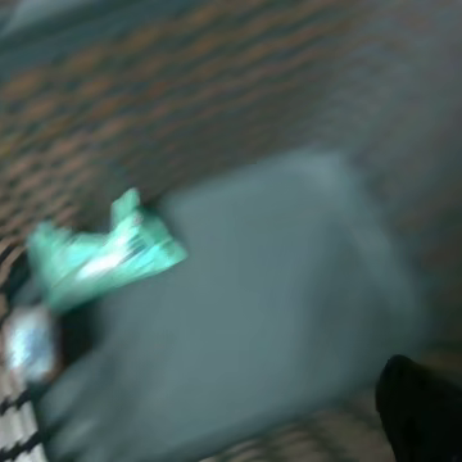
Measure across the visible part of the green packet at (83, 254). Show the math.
Actual span ≈ 13.1 cm
Opposite edges: (35, 274), (162, 222)
Span in pixels = sqrt((162 - 35)^2 + (274 - 222)^2) = 137 px
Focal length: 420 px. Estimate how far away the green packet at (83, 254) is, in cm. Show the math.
Depth = focal length * actual span / span in pixels = 420 * 13.1 / 137 = 40.2 cm
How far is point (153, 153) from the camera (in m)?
0.343
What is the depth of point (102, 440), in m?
0.369
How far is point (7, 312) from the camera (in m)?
0.403
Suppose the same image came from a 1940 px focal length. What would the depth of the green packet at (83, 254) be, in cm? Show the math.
Depth = focal length * actual span / span in pixels = 1940 * 13.1 / 137 = 185.5 cm
